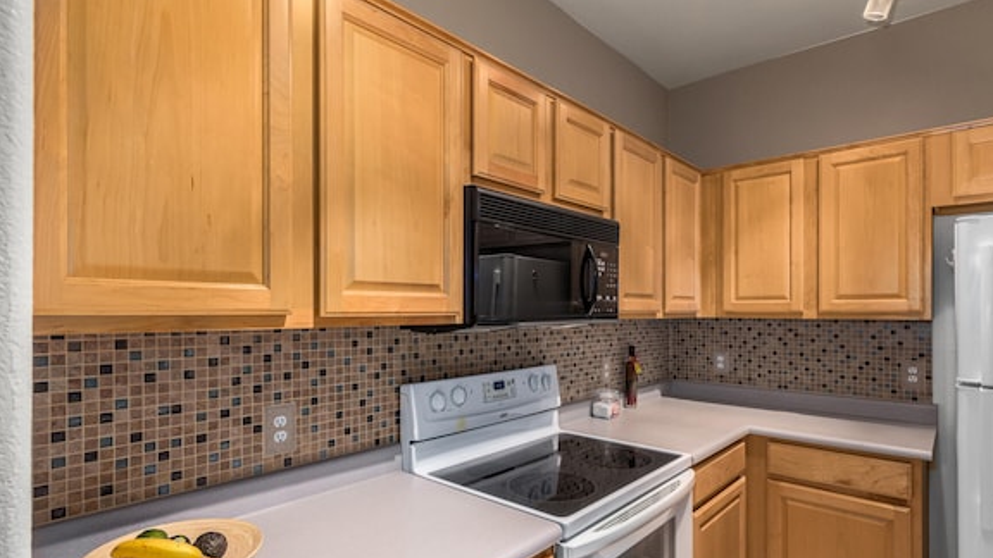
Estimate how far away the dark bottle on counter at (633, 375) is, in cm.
259.6
